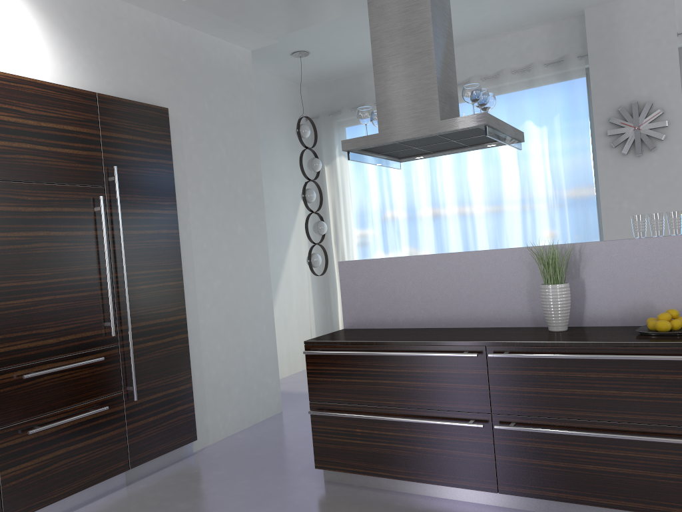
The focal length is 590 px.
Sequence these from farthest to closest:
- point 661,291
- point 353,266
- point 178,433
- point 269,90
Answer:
point 269,90 > point 178,433 > point 353,266 > point 661,291

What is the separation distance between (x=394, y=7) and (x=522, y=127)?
292cm

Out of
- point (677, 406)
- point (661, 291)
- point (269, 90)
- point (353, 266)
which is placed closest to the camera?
point (677, 406)

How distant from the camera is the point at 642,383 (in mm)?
2597

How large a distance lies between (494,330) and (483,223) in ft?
10.6

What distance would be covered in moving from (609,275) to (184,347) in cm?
282

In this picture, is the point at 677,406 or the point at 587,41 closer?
the point at 677,406

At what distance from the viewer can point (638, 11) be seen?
548cm

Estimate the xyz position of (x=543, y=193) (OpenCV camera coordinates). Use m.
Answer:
(2.07, -0.64, 6.05)

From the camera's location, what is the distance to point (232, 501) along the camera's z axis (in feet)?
11.0

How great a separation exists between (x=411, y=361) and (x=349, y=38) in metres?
3.93

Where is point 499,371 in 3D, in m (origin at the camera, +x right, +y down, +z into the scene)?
(0.78, 0.57, 2.92)

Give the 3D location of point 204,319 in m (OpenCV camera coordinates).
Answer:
(-1.04, 0.48, 4.49)

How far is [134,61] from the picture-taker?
409 cm

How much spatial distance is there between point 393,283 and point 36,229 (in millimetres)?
2106

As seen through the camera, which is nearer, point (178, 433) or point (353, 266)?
point (353, 266)

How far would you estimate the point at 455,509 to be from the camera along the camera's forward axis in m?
3.03

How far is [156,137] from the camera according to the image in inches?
163

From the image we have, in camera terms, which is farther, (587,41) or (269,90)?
(269,90)

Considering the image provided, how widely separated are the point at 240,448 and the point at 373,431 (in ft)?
4.69

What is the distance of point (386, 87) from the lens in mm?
3741

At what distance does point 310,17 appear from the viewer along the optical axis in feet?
15.1

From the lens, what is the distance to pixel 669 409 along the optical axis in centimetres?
255
